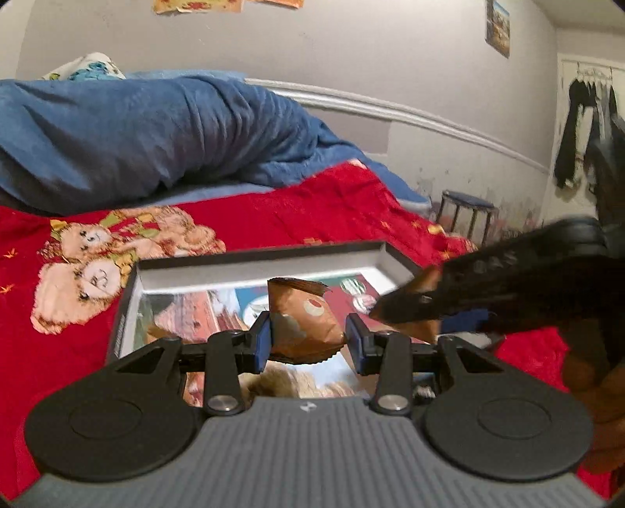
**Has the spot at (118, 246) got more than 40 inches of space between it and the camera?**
nope

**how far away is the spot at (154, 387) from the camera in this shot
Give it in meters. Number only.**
0.060

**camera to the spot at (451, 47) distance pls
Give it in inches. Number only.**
48.2

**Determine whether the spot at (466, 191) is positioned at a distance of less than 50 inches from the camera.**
nope

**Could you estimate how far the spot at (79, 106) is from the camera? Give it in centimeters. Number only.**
38.1

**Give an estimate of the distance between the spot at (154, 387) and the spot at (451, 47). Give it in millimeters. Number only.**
1870

